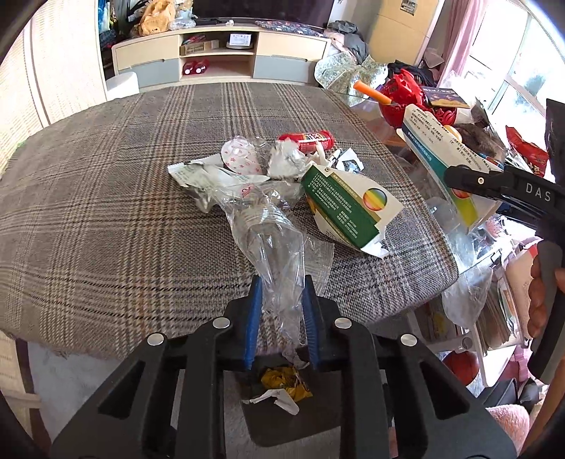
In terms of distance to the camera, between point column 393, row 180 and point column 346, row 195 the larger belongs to point column 393, row 180.
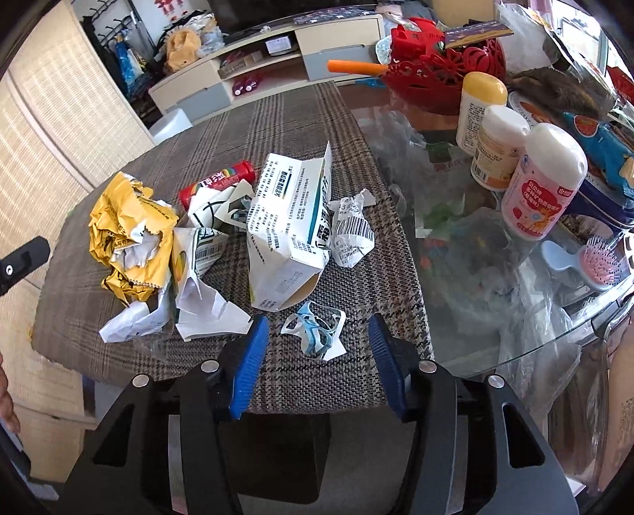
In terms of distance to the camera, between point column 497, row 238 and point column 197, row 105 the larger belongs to point column 197, row 105.
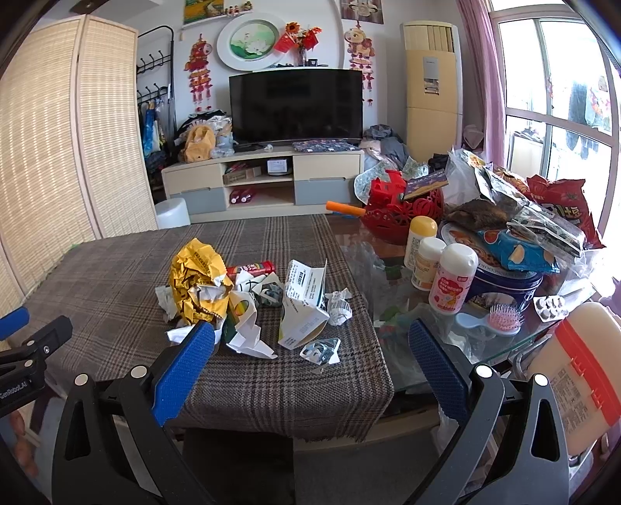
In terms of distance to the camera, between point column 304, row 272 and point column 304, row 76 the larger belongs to point column 304, row 76.
